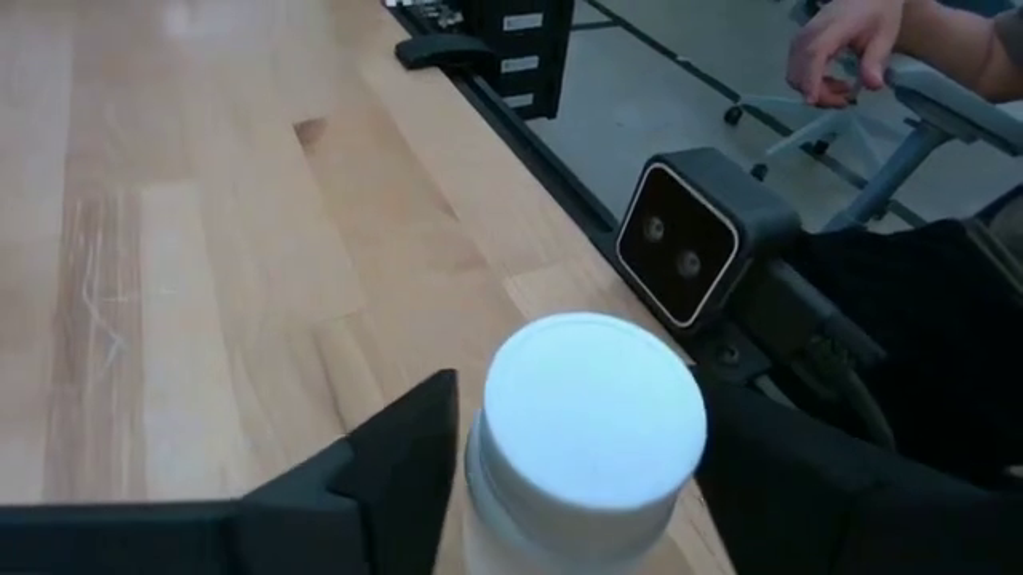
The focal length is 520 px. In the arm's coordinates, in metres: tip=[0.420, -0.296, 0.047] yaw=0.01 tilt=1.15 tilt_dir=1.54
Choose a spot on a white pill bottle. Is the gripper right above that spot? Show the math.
White pill bottle: pixel (590, 419)
Where the gripper would land: (563, 383)
Error right in the image ≈ 0.000 m
Error up in the image ≈ -0.022 m
Image right, in the arm's axes = (cos(yaw), sin(yaw)) = (cos(0.01), sin(0.01)) = (1.000, 0.010)
Image up, in the arm's axes = (-sin(yaw), cos(yaw)) = (-0.010, 1.000)
Move = error right × image right + error up × image up = 0.000 × (1.000, 0.010) + (-0.022) × (-0.010, 1.000) = (0.000, -0.022) m
Goal = tip + move = (0.420, -0.296) + (0.000, -0.022) = (0.420, -0.318) m
Length of the move = √(0.000² + (-0.022)²) = 0.022 m
Lined up (within 0.02 m)? 0.022 ≥ 0.02, so no
